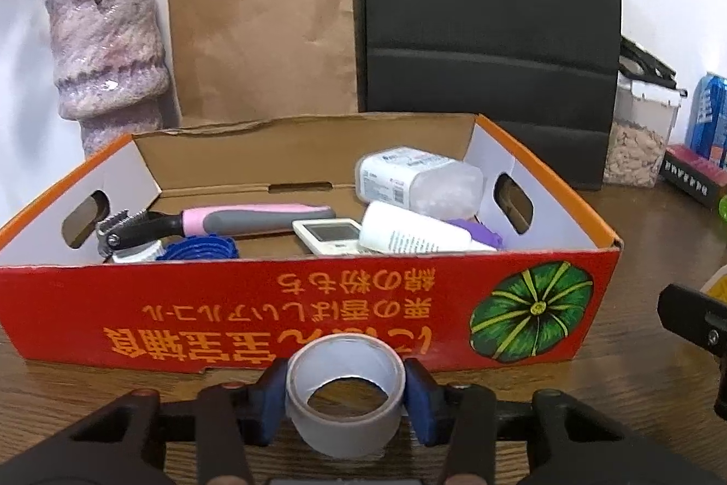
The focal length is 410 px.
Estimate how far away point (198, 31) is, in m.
0.36
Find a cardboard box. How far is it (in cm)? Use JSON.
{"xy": [524, 303], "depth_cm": 16.1}
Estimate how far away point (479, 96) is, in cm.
33.6
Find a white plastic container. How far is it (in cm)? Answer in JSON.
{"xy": [421, 182], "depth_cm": 27.5}
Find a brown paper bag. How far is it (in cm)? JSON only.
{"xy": [260, 6], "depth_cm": 33.6}
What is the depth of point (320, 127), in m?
0.34
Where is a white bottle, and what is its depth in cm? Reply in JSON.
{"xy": [391, 229], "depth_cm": 22.1}
